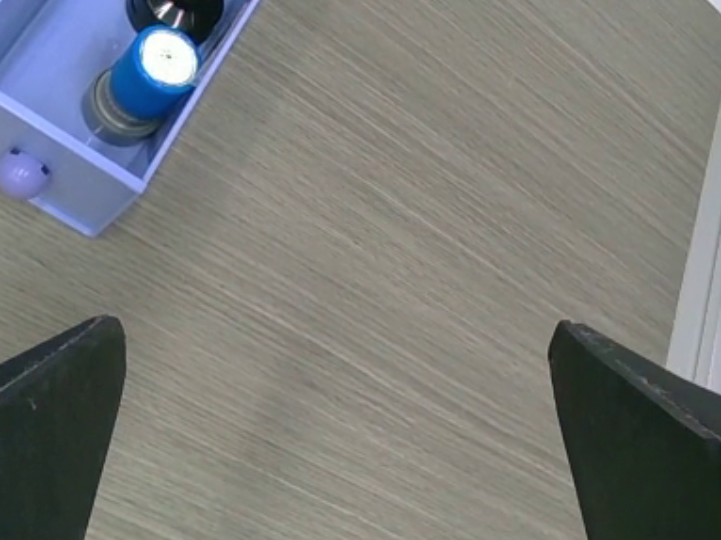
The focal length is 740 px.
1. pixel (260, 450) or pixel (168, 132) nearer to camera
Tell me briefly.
Pixel (168, 132) is nearer the lens.
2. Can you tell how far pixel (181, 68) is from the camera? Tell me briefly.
274mm.
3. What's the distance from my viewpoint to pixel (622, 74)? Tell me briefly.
Around 510mm.
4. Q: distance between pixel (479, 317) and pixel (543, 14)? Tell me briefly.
About 217mm, straight-line.
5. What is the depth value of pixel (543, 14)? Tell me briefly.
About 483mm.
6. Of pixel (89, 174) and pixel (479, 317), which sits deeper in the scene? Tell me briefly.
Pixel (479, 317), by depth.
